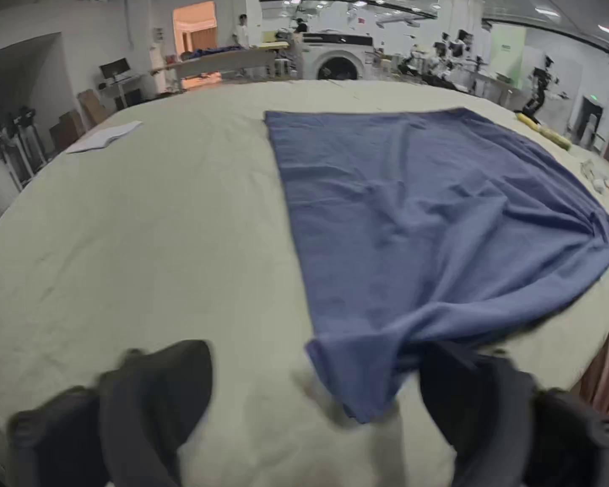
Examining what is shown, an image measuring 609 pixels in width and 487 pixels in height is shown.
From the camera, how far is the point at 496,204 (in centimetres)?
20.9

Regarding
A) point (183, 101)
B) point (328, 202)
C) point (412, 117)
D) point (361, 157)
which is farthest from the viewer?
point (183, 101)

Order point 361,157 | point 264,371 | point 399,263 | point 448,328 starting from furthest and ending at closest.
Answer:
point 361,157, point 399,263, point 264,371, point 448,328

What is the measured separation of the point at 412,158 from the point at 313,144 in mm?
141

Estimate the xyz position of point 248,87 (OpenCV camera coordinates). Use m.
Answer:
(-0.210, -0.561, 0.732)

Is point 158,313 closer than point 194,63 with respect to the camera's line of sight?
Yes

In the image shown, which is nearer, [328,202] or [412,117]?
[328,202]

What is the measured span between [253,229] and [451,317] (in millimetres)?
162

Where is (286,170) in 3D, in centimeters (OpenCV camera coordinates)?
(-2.1, -8.4, 26.6)

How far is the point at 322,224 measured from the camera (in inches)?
8.06

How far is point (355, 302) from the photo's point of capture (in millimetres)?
155

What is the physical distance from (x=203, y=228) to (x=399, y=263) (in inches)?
6.64

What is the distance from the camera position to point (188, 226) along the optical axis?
205 mm

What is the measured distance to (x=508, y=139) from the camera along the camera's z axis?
0.369 m

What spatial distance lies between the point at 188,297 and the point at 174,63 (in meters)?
1.869

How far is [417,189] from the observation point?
240 mm

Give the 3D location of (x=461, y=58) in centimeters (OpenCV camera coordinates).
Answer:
(303.5, -360.9, 301.1)

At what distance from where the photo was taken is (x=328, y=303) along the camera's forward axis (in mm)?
156

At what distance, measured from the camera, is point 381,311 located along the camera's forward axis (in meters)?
0.150

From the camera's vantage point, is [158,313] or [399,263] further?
[399,263]

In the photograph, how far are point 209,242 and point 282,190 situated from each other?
3.67 inches

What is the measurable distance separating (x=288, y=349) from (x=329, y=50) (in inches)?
80.71

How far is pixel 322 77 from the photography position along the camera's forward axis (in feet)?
5.376
